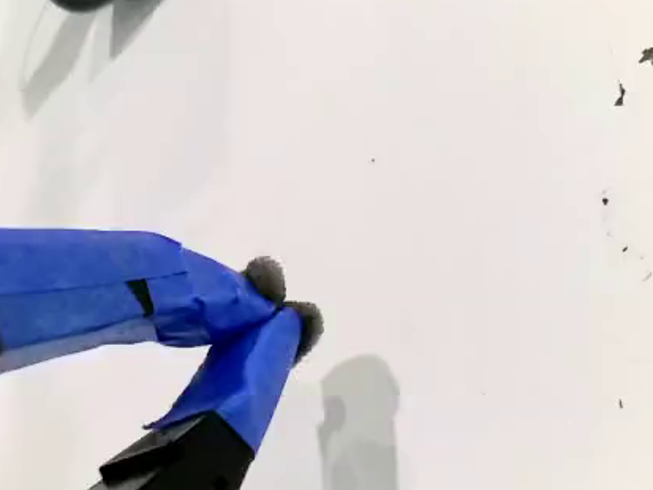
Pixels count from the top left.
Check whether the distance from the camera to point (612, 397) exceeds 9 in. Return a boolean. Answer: false
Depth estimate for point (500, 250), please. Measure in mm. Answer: Looks like 132 mm.
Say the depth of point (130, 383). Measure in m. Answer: Approximately 0.19 m.
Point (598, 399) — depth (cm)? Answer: Looks like 11 cm.
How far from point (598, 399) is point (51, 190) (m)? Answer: Roughly 0.21 m.
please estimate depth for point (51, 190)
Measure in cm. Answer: Maybe 26 cm.
